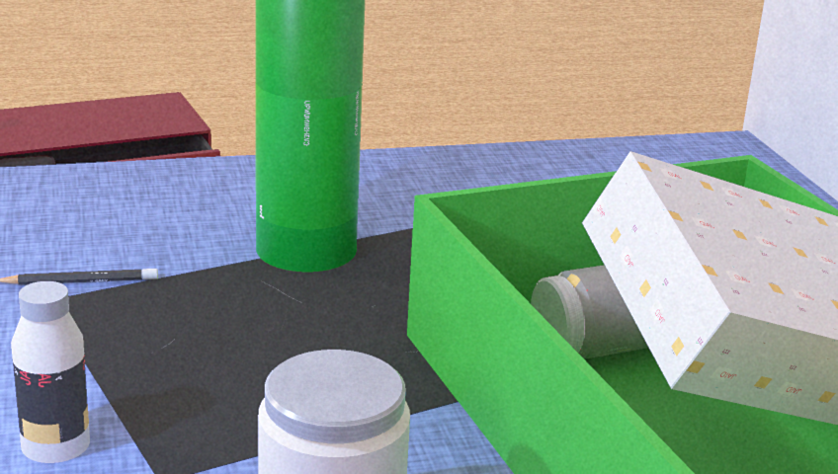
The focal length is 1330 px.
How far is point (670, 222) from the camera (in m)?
0.836
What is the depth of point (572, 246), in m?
1.060
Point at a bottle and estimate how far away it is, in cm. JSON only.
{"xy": [49, 375], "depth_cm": 84.4}
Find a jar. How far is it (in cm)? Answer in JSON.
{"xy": [334, 416], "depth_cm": 74.9}
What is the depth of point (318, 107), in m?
1.067
